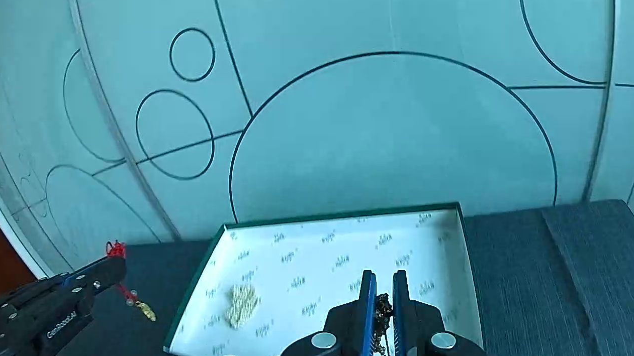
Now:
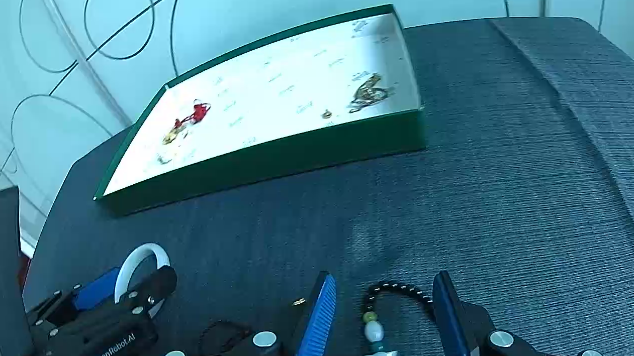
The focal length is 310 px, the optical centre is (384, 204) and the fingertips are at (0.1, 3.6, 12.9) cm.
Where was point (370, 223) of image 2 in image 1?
out of view
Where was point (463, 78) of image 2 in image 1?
[514, 300]
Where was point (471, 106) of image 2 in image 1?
[518, 333]
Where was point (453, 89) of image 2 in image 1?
[506, 314]
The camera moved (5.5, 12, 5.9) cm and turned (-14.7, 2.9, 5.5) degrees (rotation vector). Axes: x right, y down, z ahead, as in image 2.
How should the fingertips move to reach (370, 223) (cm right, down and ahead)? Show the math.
Match in image 1: out of view, so can't triangulate
Depth ≈ 17.9 cm
Right of the camera = (x - centre x) · depth / focal length = (370 - 384) · 17.9 / 310 = -0.8 cm
Down from the camera = (y - centre y) · depth / focal length = (223 - 204) · 17.9 / 310 = 1.1 cm
Offset = (right, down, depth) - fingertips = (-0.8, 1.1, 17.9) - (0.1, 3.6, 12.9) = (-0.9, -2.5, 5.0) cm
Would closing now pinch that exact spot? no
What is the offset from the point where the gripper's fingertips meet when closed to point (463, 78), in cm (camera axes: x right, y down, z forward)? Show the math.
Match in image 1: (514, 300)
Lens distortion: too large to triangulate
Depth ≈ 24.7 cm
Right of the camera ≈ 6.8 cm
Down from the camera ≈ -10.9 cm
Offset = (right, down, depth) - fingertips = (6.8, -10.9, 24.7) - (0.1, 3.6, 12.9) = (6.7, -14.5, 11.8) cm
Would closing now pinch that exact spot? no
